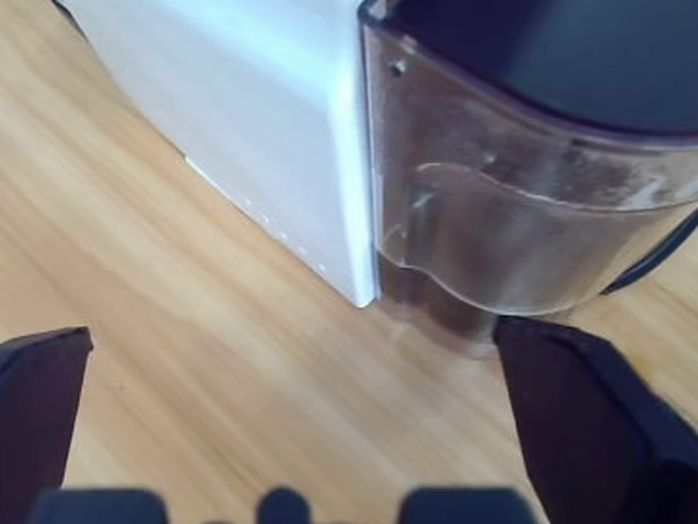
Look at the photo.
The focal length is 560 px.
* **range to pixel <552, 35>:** 10.4 cm.
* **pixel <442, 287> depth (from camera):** 20.0 cm.
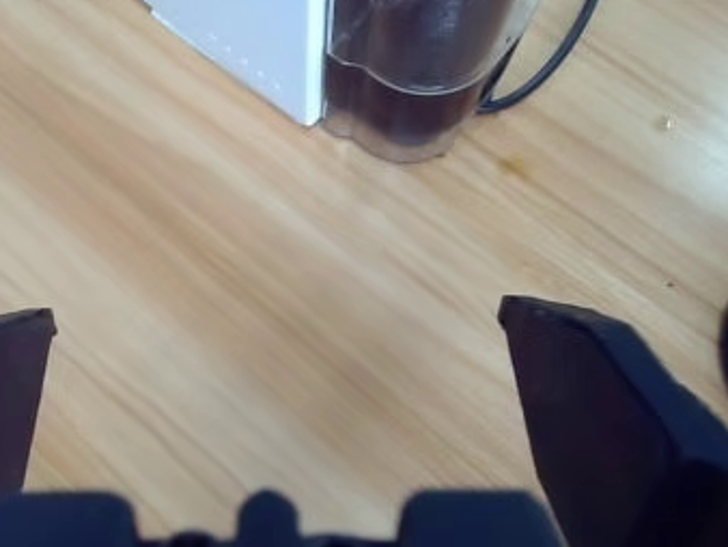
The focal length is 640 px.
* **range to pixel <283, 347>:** 32.6 cm.
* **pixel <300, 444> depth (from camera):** 30.9 cm.
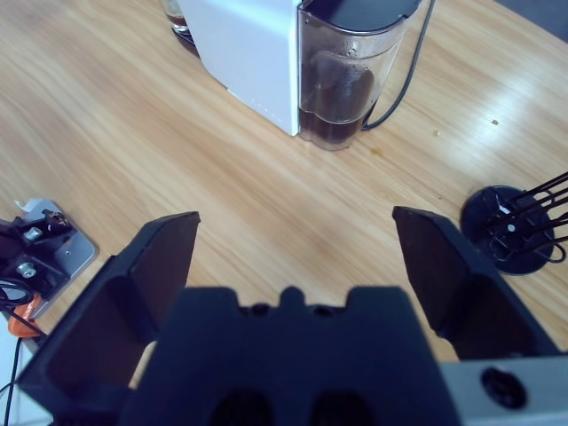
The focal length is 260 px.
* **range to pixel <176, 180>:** 35.1 cm.
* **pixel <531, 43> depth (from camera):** 40.0 cm.
